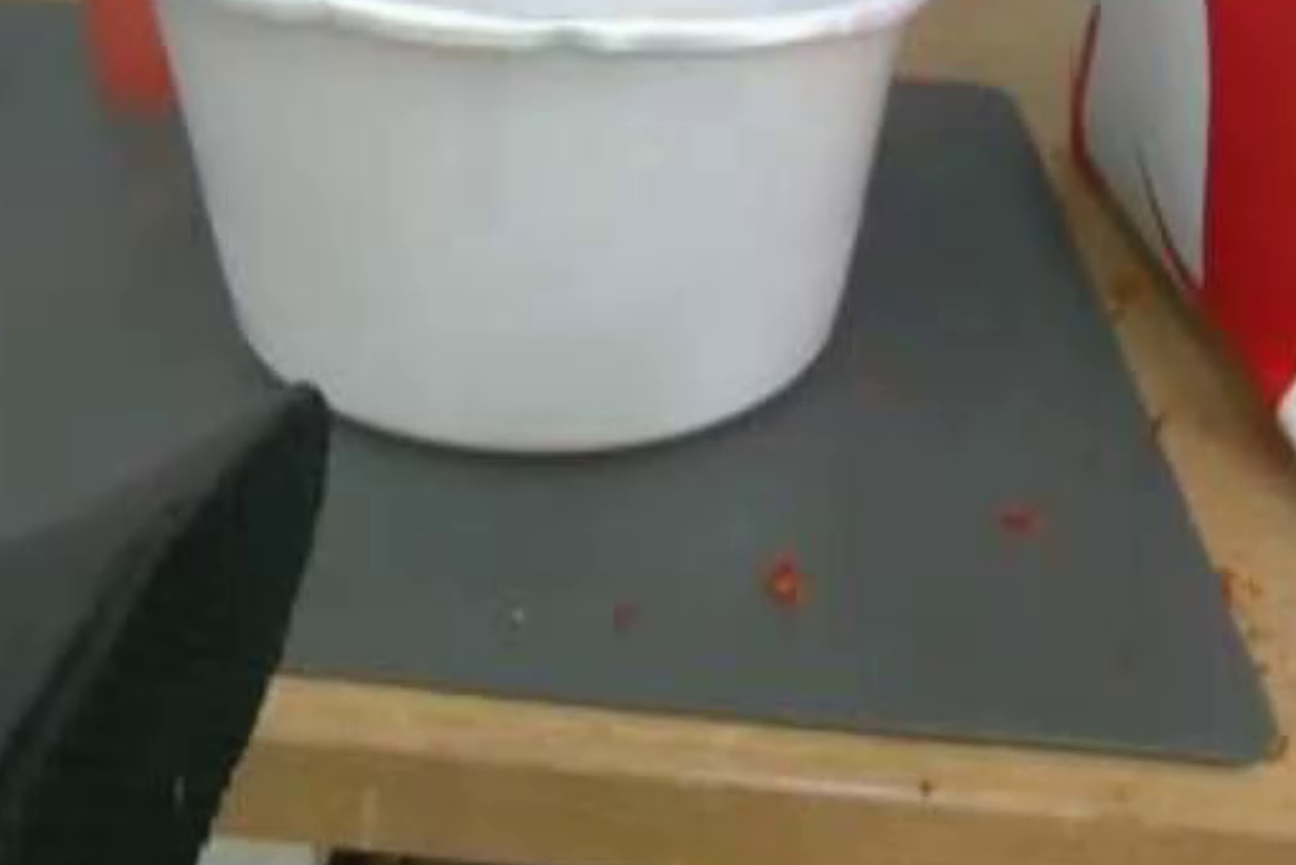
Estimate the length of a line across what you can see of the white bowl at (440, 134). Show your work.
Physical size ≈ 17.8 cm
Edges: (187, 115), (867, 166)
Size in pixels = √((867 - 187)² + (166 - 115)²) = 682 px
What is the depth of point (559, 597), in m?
0.286
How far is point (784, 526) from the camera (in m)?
0.315
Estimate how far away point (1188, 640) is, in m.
0.291
